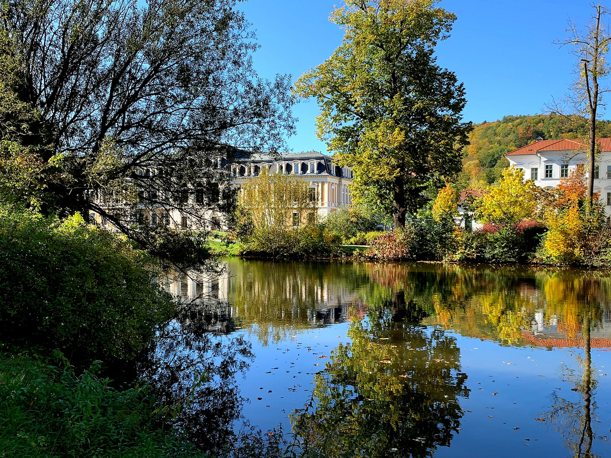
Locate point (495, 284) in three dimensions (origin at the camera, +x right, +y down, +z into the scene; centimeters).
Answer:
(759, 223, 2049)

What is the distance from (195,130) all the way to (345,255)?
76.6ft

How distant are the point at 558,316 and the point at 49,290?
11.6 meters

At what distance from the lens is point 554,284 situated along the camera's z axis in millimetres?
20251

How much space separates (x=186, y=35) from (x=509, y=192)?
75.8 feet

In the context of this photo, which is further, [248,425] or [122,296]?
[122,296]

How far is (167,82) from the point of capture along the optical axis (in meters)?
14.5

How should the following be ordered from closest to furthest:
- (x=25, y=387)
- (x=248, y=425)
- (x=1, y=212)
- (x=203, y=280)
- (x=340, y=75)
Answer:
(x=25, y=387), (x=248, y=425), (x=1, y=212), (x=203, y=280), (x=340, y=75)

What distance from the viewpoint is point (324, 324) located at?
12923mm

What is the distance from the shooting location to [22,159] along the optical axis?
11146 millimetres

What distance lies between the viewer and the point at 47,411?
202 inches

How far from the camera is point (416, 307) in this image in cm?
1516

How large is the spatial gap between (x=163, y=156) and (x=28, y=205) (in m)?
3.99

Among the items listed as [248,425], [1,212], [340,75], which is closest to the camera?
[248,425]

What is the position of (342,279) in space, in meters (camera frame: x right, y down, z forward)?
(1.68, 2.28, 23.44)

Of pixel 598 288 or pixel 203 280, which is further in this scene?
pixel 203 280

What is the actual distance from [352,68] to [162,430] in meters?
28.8

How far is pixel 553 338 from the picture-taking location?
10666 mm

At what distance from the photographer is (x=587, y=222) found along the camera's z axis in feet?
89.1

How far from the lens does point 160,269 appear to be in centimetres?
1493

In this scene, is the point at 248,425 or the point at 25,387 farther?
the point at 248,425

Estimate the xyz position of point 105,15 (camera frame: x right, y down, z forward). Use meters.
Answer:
(-5.03, -5.39, 13.98)

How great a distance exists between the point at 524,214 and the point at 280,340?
953 inches
